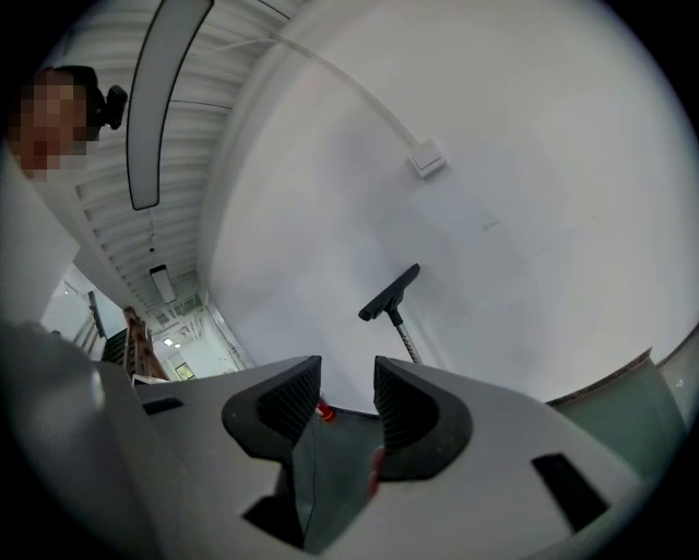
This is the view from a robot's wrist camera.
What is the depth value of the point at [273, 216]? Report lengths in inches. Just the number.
32.9

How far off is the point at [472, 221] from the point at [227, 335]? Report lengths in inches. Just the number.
146.4

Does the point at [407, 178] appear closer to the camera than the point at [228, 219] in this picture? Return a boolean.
True

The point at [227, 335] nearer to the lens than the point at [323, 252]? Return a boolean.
False

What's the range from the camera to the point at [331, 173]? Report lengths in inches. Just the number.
23.1

